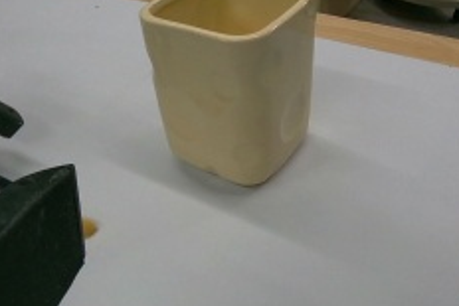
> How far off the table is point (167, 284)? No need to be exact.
0 millimeters
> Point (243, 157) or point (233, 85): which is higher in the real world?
point (233, 85)
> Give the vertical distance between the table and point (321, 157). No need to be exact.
0 millimeters
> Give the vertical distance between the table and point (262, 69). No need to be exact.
89 millimeters
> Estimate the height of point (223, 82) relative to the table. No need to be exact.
83 millimeters
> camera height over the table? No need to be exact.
203 millimeters
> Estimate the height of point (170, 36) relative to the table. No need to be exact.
103 millimeters
